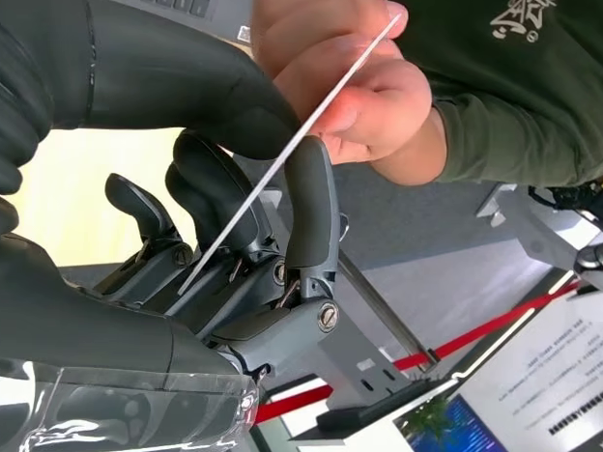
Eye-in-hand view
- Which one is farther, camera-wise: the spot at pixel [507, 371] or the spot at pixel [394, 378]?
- the spot at pixel [507, 371]
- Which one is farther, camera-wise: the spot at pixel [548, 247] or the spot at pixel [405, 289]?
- the spot at pixel [405, 289]
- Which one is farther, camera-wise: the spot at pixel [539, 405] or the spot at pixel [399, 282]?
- the spot at pixel [539, 405]
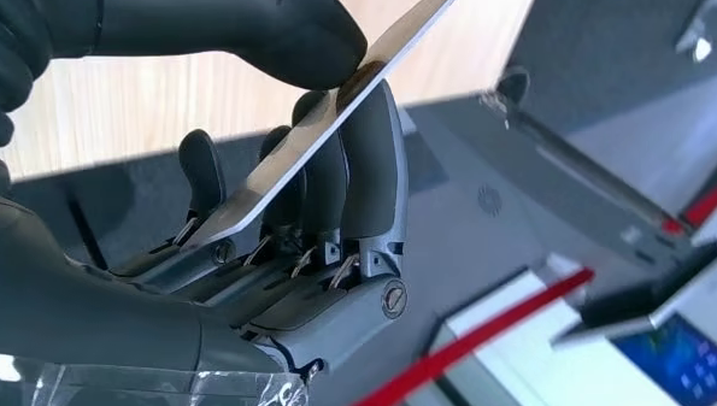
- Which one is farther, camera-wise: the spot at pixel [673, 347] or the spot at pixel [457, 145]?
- the spot at pixel [673, 347]
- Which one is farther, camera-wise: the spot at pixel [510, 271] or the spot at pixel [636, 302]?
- the spot at pixel [510, 271]
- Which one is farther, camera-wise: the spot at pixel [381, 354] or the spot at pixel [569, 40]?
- the spot at pixel [381, 354]
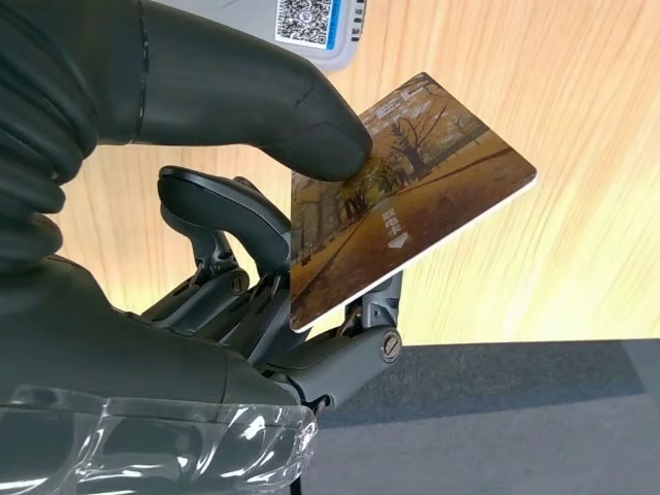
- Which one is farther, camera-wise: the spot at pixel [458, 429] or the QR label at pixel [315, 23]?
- the spot at pixel [458, 429]
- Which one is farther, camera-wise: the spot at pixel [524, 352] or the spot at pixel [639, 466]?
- the spot at pixel [639, 466]
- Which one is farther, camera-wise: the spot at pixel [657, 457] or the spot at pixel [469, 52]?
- the spot at pixel [657, 457]
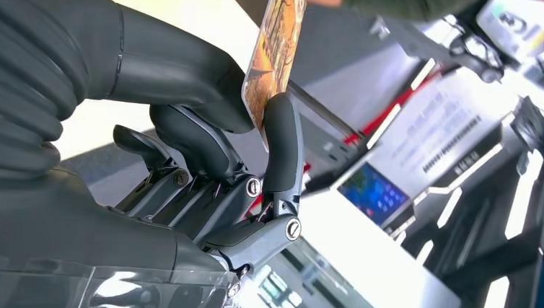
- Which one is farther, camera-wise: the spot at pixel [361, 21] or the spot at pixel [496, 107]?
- the spot at pixel [496, 107]
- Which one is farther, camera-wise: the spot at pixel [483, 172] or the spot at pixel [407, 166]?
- the spot at pixel [407, 166]
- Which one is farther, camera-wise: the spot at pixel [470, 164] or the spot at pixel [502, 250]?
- the spot at pixel [470, 164]
